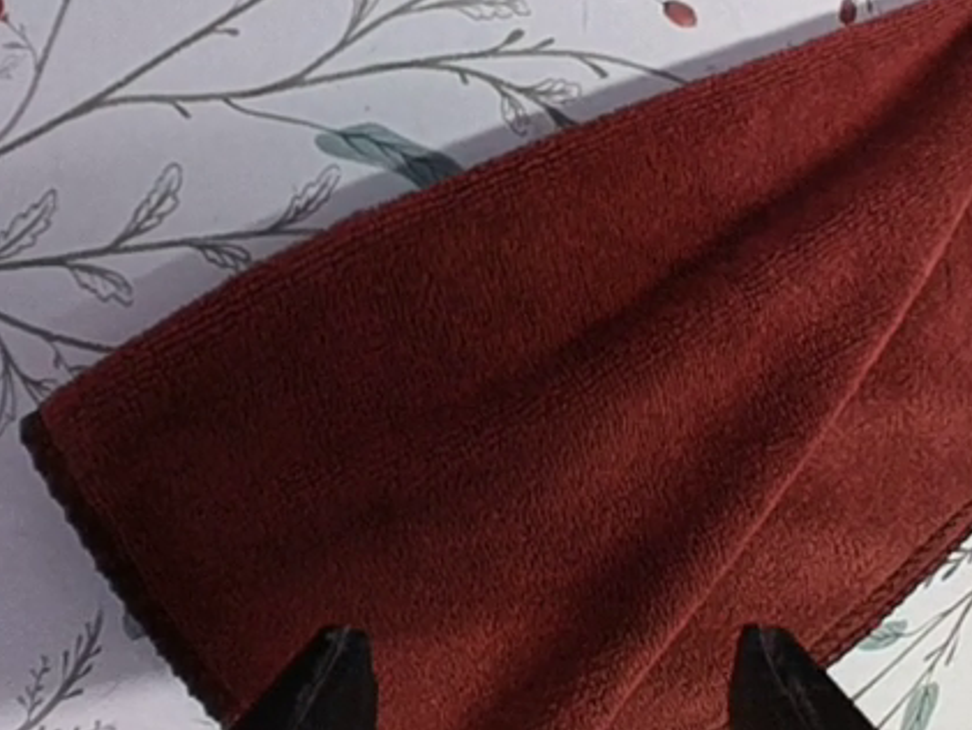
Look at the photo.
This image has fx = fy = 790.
If one sentence says the rust-brown towel at (689, 370) is not left of centre and another says the rust-brown towel at (689, 370) is not right of centre, which sentence is correct, the first or the second? -> the first
In a 1x2 grid whose cells are indexed by increasing x, which cell contains the rust-brown towel at (689, 370), column 0 or column 1? -> column 1
